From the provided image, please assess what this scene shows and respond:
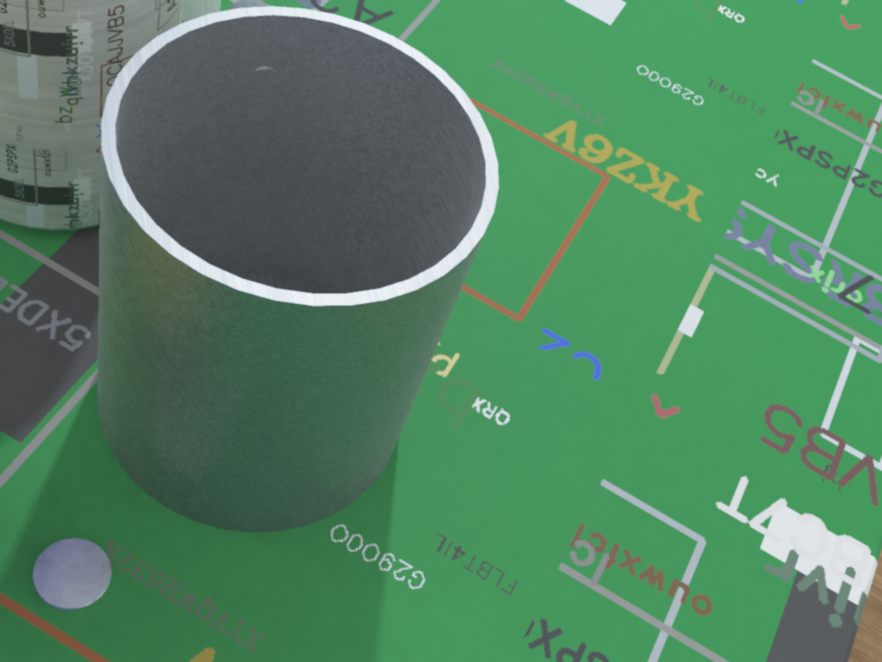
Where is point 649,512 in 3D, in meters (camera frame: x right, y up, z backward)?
(0.065, -0.057, -0.376)

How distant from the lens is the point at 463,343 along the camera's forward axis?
39.6 centimetres

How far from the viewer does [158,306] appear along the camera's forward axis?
0.268 m

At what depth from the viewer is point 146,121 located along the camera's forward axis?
299 mm

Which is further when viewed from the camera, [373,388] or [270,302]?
[373,388]

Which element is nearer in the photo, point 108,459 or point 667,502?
point 108,459

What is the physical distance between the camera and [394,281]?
358mm

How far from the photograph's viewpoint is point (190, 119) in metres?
0.316

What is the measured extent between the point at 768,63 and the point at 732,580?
24.9 cm

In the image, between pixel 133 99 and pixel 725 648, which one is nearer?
pixel 133 99

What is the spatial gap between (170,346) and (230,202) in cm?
8.8

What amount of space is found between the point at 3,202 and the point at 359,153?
0.116 meters

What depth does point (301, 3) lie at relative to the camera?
0.470m

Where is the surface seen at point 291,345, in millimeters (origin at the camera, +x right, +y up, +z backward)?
(-33, -3, -264)

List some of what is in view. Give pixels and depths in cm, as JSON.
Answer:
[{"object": "coin", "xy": [71, 574], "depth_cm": 31.9}]

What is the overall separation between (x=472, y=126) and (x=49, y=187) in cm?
14.2

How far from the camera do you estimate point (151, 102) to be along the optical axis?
0.967 feet

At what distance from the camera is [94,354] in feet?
1.183
